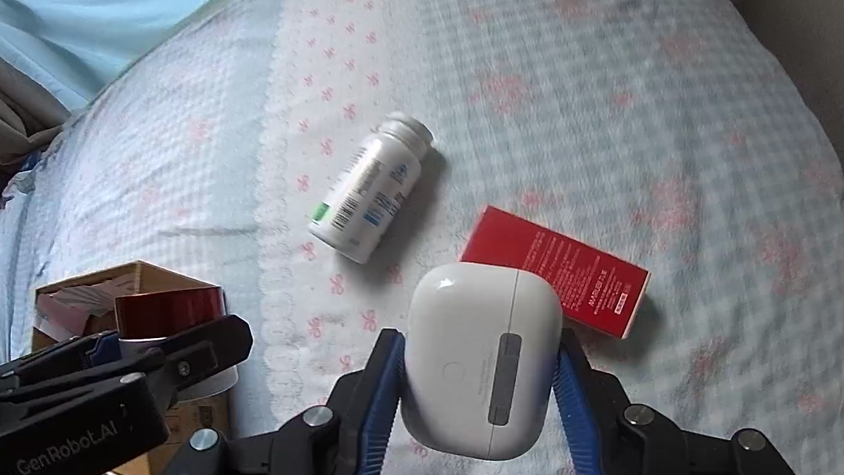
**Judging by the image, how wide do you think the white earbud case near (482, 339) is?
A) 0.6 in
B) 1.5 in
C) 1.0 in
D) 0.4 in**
B

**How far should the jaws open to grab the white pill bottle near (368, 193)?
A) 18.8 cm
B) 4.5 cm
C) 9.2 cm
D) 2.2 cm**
B

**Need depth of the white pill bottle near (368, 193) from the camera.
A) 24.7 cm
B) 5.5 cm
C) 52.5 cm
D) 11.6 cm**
A

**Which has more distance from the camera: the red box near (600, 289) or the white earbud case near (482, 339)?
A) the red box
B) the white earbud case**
A

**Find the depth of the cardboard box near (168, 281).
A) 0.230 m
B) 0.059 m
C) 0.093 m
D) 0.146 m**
A

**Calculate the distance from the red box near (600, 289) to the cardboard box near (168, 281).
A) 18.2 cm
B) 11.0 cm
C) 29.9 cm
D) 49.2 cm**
C

